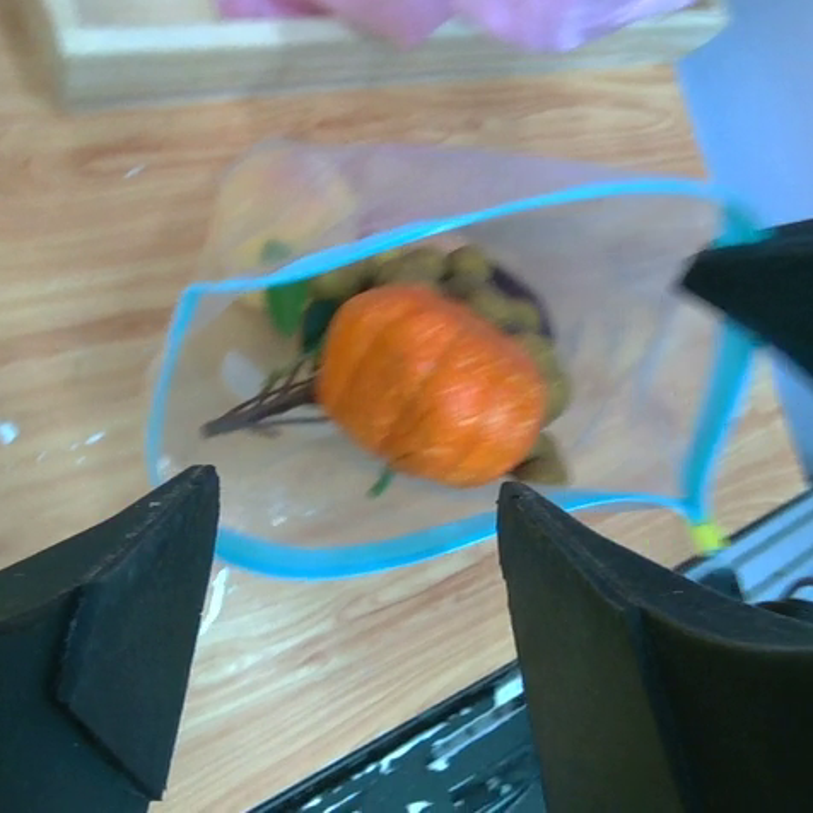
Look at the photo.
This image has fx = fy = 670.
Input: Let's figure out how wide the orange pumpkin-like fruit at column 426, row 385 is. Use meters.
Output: 0.075 meters
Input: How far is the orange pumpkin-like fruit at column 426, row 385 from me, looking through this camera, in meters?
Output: 0.199 meters
